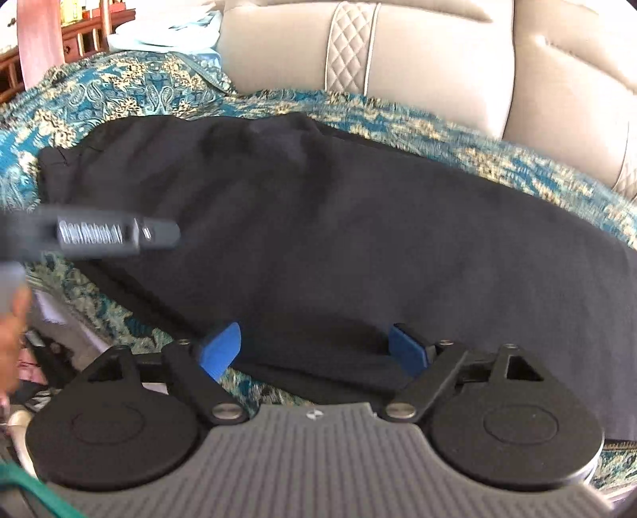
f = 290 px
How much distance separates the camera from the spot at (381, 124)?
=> About 37.2 centimetres from the camera.
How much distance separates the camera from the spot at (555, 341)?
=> About 14.8 centimetres from the camera.
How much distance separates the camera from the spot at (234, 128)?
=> About 30.1 centimetres from the camera.
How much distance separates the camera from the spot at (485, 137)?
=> About 39.0 centimetres from the camera.
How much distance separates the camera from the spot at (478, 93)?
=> About 43.9 centimetres from the camera.
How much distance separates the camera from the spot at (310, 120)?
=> About 30.7 centimetres from the camera.
